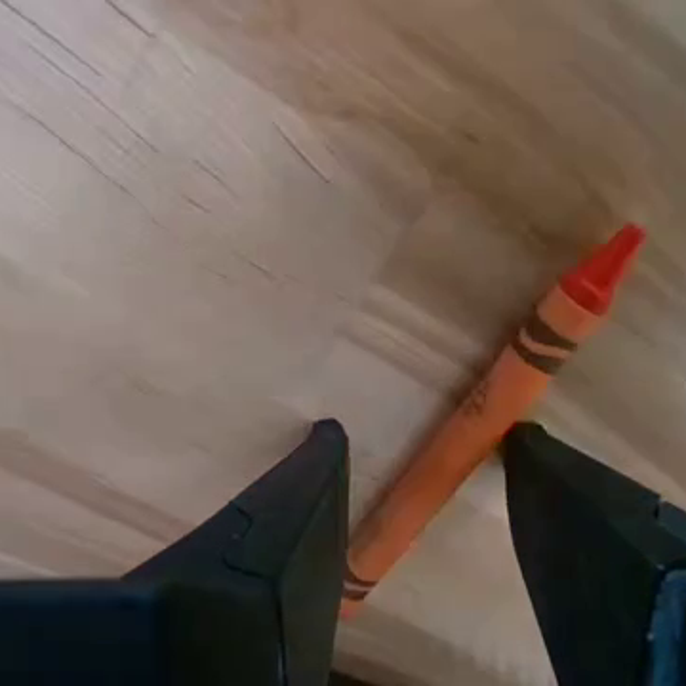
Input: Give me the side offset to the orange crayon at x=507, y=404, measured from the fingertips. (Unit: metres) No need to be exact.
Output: Right: 0.01 metres.
